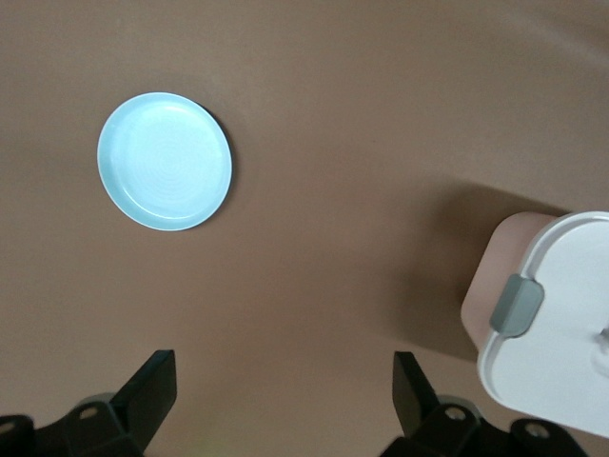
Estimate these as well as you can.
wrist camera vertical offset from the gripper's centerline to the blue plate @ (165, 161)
Up: 130 millimetres.

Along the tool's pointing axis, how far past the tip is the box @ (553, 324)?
Around 217 millimetres.

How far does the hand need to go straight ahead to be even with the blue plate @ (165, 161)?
Around 361 millimetres.

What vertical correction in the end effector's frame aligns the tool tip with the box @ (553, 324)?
Down: 53 millimetres.

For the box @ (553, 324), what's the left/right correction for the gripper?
Right: 269 millimetres.

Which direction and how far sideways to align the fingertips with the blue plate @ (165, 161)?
Left: 189 millimetres.

